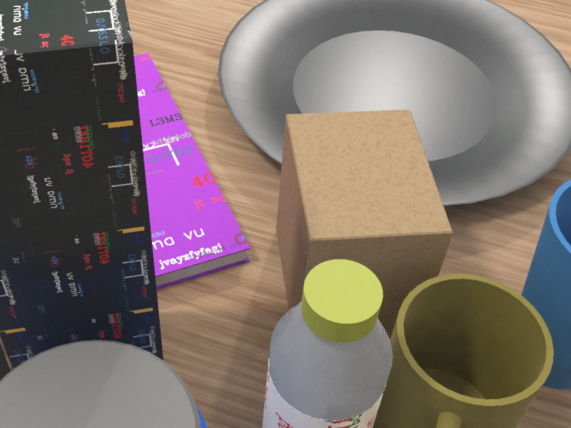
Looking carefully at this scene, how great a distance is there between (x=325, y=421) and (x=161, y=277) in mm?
165

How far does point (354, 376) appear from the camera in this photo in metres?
0.309

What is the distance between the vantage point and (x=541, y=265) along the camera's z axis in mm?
382

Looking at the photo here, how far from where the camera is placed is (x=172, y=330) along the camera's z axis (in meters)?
0.440

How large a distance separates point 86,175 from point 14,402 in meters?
0.087

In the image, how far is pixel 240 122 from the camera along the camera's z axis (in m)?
0.528

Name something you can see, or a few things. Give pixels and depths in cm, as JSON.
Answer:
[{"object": "bottle", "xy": [330, 352], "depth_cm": 30.3}, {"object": "box", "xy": [359, 202], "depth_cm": 38.2}, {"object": "plate", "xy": [421, 62], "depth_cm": 61.2}]

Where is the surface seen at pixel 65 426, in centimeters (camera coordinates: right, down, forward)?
(-7.7, 7.5, 27.5)

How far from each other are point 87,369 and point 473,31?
455mm

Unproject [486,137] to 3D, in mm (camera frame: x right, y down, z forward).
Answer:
(141, -54, 558)

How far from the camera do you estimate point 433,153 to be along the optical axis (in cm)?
54.4

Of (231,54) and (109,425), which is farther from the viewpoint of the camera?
(231,54)

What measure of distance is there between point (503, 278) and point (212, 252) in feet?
0.577

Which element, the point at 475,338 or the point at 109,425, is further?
the point at 475,338

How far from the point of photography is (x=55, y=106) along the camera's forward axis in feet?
0.791

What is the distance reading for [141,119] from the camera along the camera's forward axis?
0.535m

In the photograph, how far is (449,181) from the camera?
1.689ft
